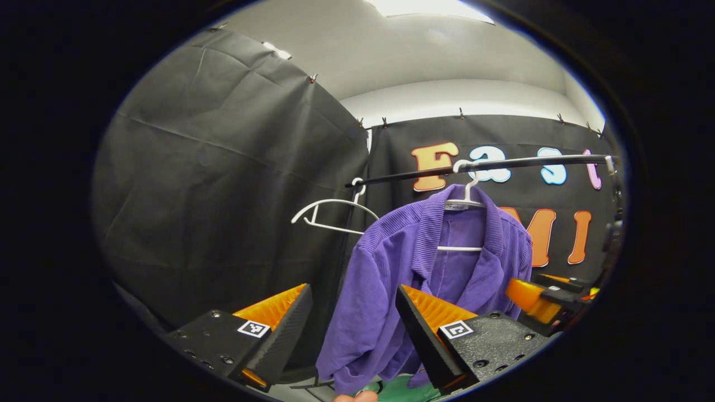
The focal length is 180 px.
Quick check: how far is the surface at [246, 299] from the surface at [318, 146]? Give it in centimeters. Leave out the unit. 83.7
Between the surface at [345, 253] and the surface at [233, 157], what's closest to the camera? surface at [233, 157]
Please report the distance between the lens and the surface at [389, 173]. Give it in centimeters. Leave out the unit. 112.4
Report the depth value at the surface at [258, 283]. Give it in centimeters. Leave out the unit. 52.1
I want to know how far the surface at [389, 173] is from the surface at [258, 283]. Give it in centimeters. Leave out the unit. 99.6
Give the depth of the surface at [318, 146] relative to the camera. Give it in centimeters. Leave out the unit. 83.8
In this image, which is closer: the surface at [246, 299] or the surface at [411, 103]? surface at [246, 299]
